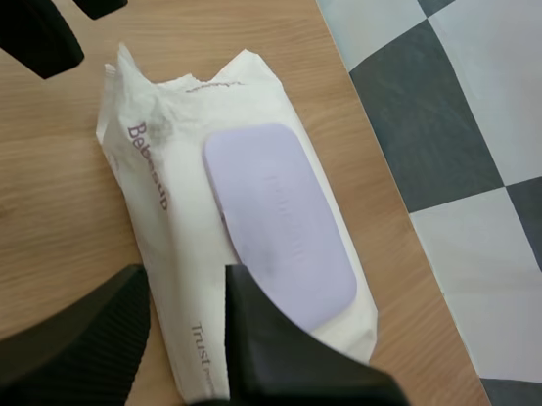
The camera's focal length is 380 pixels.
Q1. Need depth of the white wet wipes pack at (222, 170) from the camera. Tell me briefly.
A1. 19.2 centimetres.

